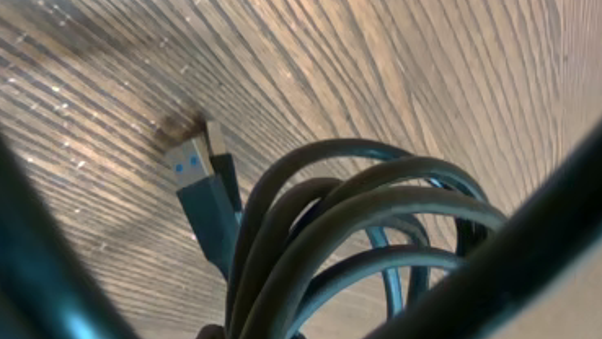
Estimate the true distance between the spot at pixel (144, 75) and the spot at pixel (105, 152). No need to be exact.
27 millimetres
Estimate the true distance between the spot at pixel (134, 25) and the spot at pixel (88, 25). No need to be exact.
13 millimetres
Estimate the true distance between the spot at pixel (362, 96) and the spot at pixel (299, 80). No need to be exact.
48 millimetres
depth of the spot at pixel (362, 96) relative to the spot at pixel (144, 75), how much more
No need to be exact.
90 millimetres
